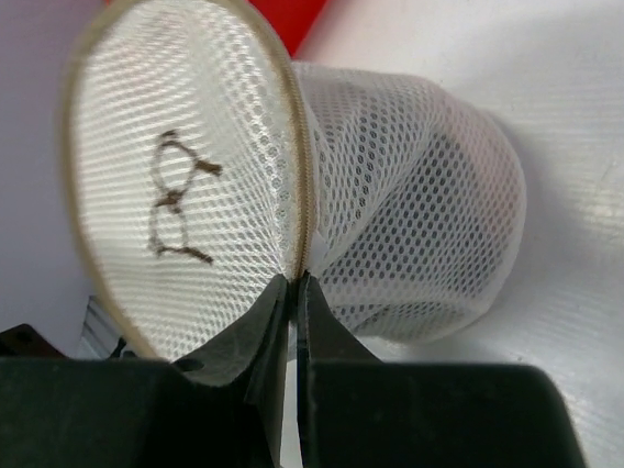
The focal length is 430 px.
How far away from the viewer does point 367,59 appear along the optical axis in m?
0.35

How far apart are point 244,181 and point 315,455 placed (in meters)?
0.13

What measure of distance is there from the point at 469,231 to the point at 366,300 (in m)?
0.07

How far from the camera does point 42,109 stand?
2.102 ft

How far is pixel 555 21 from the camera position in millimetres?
248

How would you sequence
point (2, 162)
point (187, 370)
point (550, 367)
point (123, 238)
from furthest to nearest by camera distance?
point (2, 162) → point (550, 367) → point (123, 238) → point (187, 370)

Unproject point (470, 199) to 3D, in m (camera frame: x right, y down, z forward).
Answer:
(0.075, -0.016, 0.205)

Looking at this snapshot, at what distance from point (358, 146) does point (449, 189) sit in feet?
0.19

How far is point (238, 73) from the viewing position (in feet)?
0.47

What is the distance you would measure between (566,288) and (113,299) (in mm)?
234

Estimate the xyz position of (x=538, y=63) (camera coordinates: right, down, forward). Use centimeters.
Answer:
(13.3, -10.0, 25.1)

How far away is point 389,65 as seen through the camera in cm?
33.3

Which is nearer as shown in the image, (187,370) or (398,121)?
(187,370)

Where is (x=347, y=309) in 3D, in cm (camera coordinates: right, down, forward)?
(1.5, 3.1, 17.7)

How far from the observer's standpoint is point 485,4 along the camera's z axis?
0.28 metres

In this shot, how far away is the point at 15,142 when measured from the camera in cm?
62.5

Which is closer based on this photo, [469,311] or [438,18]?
[469,311]

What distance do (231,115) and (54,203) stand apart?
0.64 metres

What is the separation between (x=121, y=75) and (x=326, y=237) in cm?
11.5

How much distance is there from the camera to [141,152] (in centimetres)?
18.7

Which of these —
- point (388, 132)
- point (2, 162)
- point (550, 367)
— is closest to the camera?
point (388, 132)

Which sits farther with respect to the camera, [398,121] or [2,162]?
[2,162]

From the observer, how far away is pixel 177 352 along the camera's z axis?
194mm
